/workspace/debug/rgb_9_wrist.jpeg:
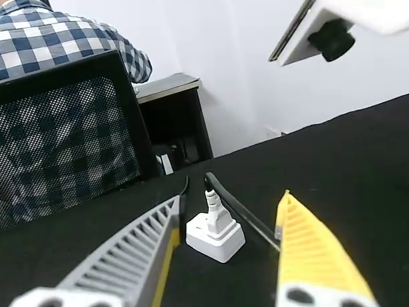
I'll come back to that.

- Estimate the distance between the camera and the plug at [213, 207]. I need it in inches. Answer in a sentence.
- The plug at [213, 207] appears at a camera distance of 8.6 inches.
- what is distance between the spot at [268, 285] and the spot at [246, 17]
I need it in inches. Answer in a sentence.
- The spot at [268, 285] and the spot at [246, 17] sit about 55.0 inches from each other.
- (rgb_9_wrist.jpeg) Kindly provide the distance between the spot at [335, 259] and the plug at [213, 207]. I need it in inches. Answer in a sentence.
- The straight-line distance between the spot at [335, 259] and the plug at [213, 207] is 5.1 inches.
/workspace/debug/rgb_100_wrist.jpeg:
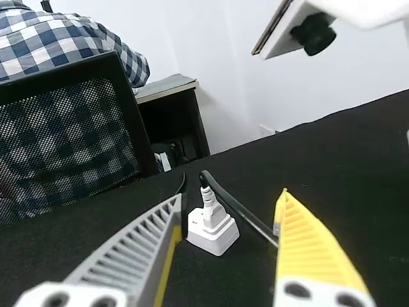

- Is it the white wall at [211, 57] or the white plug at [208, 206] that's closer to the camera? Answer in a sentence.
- Between the white wall at [211, 57] and the white plug at [208, 206], the one more in the foreground is the white plug.
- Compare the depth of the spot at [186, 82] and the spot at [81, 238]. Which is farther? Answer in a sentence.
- Between the spot at [81, 238] and the spot at [186, 82], the one that lies farther from the camera is the spot at [186, 82].
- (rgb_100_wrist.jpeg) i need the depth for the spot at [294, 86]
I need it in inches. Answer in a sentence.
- The distance from the camera to the spot at [294, 86] is 47.9 inches.
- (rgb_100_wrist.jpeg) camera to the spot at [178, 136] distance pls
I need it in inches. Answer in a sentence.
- Looking through the camera, the spot at [178, 136] is about 62.7 inches away.
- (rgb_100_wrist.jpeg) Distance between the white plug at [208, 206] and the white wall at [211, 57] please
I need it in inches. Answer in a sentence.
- The actual distance between the white plug at [208, 206] and the white wall at [211, 57] is close to 58.0 inches.
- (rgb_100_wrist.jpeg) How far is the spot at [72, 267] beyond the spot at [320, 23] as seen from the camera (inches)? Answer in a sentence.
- With the spot at [320, 23] set to zero depth, the spot at [72, 267] sits at 5.2 inches.
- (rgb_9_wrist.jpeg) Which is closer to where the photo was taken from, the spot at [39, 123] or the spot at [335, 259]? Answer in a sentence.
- Comparing the spot at [39, 123] and the spot at [335, 259], the smaller distance from the camera belongs to the spot at [335, 259].
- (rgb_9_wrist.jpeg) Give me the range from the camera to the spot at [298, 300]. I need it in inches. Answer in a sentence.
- In camera coordinates, the spot at [298, 300] has a depth of 3.2 inches.
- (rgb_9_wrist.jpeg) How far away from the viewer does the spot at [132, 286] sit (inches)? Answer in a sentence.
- Measured from the camera, the spot at [132, 286] is 3.1 inches away.
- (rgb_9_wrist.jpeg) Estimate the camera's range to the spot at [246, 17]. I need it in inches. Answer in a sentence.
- The spot at [246, 17] lies at roughly 55.1 inches from the camera.
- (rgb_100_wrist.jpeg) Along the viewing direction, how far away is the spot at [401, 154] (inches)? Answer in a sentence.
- The depth of the spot at [401, 154] is 11.8 inches.
